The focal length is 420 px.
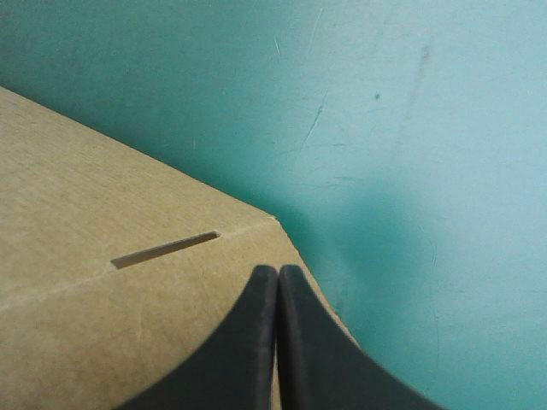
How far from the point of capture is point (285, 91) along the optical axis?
0.279 metres

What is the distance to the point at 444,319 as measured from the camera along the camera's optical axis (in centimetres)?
25.3

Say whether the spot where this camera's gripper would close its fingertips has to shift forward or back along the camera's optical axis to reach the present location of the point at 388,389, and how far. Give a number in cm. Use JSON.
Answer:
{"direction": "back", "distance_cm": 5.8}

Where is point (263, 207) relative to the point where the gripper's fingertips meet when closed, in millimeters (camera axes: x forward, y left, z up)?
(159, 7, 17)

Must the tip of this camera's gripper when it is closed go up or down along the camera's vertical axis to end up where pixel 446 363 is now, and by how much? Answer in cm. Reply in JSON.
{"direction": "down", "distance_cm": 7.4}

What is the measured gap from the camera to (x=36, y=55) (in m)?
0.323

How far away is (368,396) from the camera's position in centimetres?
6.2

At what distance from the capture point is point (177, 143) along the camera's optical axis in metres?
0.297

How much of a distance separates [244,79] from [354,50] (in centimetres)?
7.4

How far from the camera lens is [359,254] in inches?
10.47

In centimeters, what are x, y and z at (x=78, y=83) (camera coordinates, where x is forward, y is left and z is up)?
(31.5, 14.4, 7.6)

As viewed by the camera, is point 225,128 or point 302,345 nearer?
point 302,345

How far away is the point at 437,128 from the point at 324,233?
94 mm

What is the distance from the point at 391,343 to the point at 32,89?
31.3 centimetres

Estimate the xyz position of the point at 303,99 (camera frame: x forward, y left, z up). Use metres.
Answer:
(0.276, -0.020, 0.056)

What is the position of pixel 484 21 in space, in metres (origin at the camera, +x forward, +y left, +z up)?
(0.249, -0.123, 0.095)

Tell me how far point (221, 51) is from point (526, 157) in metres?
0.200

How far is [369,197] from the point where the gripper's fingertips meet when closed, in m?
0.156

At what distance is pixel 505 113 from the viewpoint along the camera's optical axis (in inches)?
9.68

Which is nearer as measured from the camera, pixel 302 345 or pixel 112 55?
pixel 302 345

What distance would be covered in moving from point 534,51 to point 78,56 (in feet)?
0.992

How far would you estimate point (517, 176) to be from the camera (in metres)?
0.244

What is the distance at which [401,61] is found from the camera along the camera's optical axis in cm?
26.1

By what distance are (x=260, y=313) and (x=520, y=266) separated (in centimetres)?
21.1

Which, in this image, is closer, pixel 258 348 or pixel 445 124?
pixel 258 348
